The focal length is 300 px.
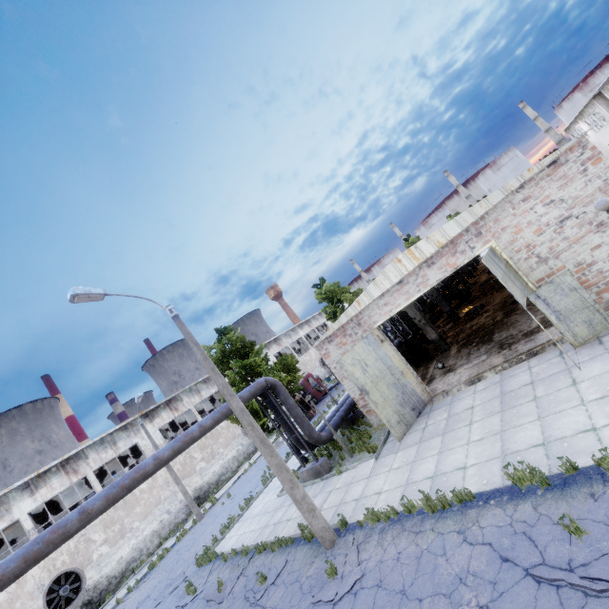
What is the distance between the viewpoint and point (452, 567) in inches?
228

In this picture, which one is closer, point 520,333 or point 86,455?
point 520,333

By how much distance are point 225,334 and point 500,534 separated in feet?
47.5

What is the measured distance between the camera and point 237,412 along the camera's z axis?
9578mm

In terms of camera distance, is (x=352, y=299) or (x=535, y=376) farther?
(x=352, y=299)

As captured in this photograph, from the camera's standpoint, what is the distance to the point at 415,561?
647 centimetres

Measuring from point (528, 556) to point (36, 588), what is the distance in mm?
28514

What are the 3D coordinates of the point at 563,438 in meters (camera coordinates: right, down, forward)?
(5.69, 2.94, 6.69)

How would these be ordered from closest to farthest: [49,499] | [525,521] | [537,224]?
[525,521], [537,224], [49,499]

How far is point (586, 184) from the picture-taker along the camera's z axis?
908 cm

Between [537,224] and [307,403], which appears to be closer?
[537,224]

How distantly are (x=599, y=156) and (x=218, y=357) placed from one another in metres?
17.0

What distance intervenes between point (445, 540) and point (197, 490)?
90.7ft

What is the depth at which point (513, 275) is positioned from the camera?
995 cm

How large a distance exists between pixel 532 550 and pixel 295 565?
710 centimetres

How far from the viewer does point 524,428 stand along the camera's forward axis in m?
7.79

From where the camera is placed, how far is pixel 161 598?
47.6 ft

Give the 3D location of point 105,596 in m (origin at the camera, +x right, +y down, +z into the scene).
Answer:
(-13.58, 19.87, 20.75)

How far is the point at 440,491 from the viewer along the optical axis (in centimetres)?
726

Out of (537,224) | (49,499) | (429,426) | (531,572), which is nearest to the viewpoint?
(531,572)

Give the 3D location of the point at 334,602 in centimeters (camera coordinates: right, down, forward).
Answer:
(68, 677, 691)

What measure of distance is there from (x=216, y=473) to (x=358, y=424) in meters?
19.8

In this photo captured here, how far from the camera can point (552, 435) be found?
22.9 ft
